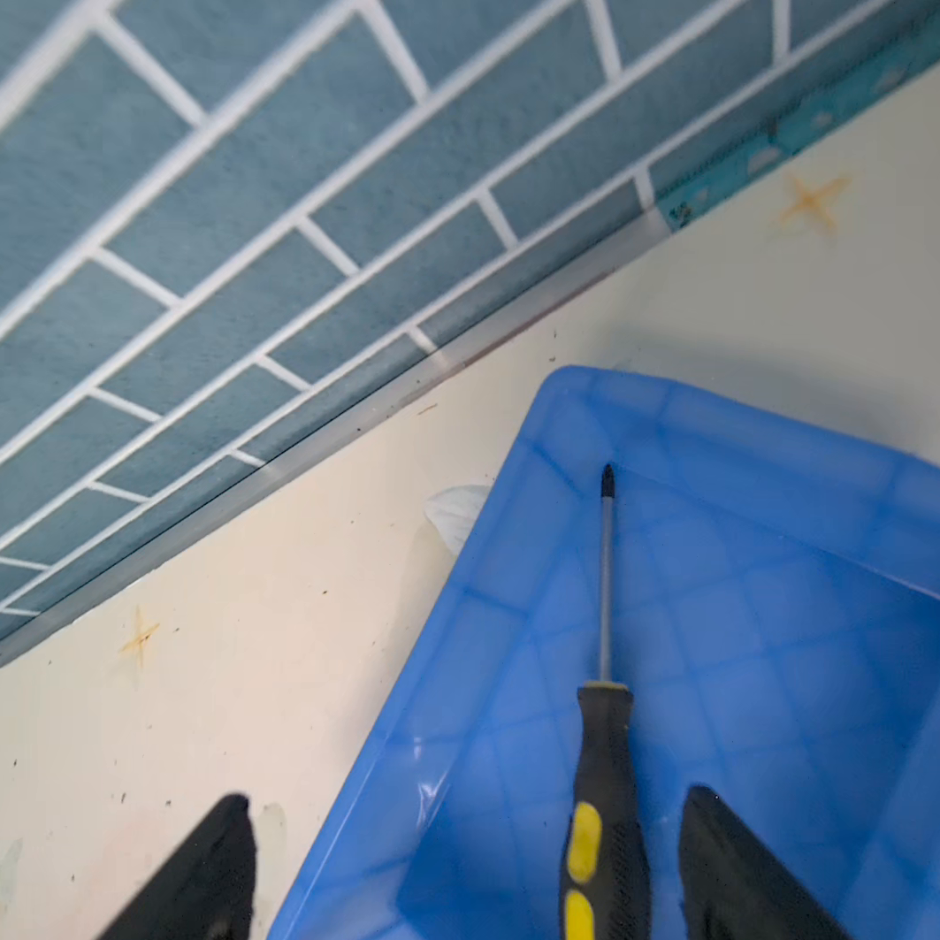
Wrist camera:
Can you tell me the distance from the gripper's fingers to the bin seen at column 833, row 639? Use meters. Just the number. 0.151
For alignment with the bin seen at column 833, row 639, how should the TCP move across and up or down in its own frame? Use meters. 0.120 right and 0.040 down
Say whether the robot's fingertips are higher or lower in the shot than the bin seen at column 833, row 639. lower
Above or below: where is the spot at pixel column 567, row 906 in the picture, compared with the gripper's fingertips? below
